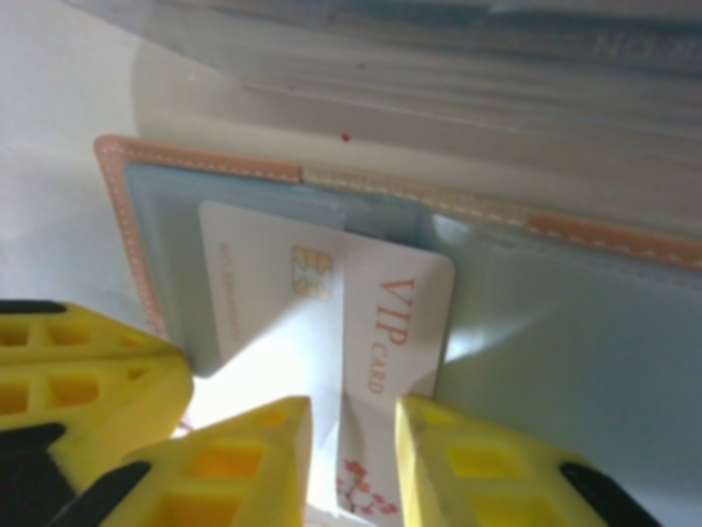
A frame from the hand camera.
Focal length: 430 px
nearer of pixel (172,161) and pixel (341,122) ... pixel (341,122)
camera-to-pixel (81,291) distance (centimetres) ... 16.0
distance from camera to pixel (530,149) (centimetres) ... 6.6
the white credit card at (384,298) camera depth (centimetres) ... 8.3
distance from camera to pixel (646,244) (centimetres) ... 6.4
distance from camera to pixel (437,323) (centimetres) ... 8.3
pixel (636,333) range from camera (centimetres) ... 6.9
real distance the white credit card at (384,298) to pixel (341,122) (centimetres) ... 3.4
